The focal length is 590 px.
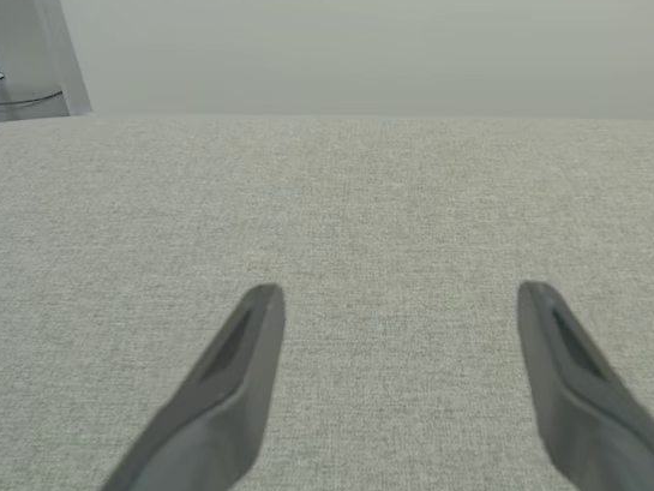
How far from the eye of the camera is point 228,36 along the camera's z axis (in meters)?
0.633

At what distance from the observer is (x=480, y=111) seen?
0.645 metres

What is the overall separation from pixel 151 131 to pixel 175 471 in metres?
0.364

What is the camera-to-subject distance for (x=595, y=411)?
73 mm

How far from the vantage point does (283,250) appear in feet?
0.902

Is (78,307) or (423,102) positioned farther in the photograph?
(423,102)

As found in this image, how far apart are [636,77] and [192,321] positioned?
0.567m

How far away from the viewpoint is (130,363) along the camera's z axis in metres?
0.227

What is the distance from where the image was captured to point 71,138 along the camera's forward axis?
0.401m

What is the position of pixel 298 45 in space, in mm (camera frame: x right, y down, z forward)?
(-29, -212, 628)

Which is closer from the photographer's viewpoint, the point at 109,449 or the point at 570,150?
the point at 109,449

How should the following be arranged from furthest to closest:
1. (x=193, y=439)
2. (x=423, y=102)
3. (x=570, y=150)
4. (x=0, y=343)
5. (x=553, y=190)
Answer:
(x=423, y=102), (x=570, y=150), (x=553, y=190), (x=0, y=343), (x=193, y=439)

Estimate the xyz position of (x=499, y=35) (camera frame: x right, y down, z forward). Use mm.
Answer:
(178, -217, 595)

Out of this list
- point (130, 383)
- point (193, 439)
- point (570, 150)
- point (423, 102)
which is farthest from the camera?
point (423, 102)

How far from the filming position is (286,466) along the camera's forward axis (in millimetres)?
188

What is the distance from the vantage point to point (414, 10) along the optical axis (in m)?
0.591

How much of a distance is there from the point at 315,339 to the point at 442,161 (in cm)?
16.0

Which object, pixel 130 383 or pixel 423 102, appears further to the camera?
pixel 423 102

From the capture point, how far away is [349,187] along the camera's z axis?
12.51 inches

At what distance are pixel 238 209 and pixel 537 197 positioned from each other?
0.513 ft

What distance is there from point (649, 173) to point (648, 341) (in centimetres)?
14.4

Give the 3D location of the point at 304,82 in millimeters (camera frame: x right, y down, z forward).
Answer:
(-24, -180, 652)
